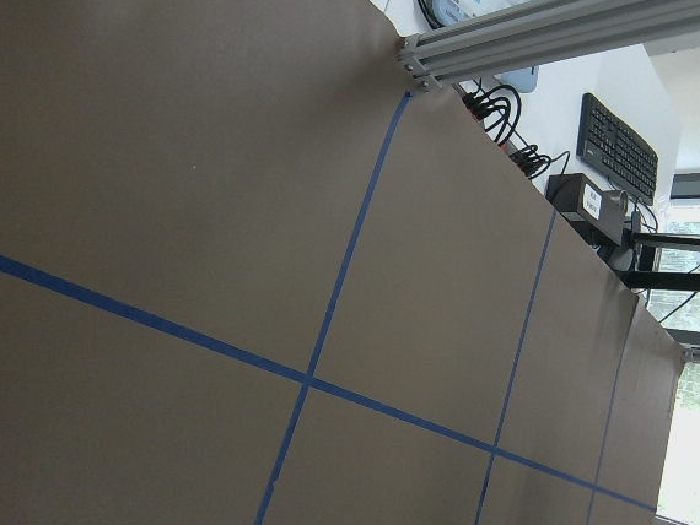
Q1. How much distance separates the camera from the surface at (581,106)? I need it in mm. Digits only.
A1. 1153

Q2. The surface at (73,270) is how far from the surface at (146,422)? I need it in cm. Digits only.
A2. 13.8

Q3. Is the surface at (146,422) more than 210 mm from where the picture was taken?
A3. yes

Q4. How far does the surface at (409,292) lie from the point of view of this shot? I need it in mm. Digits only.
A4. 683

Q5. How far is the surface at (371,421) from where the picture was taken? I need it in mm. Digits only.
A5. 651

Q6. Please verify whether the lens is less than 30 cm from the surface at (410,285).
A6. no

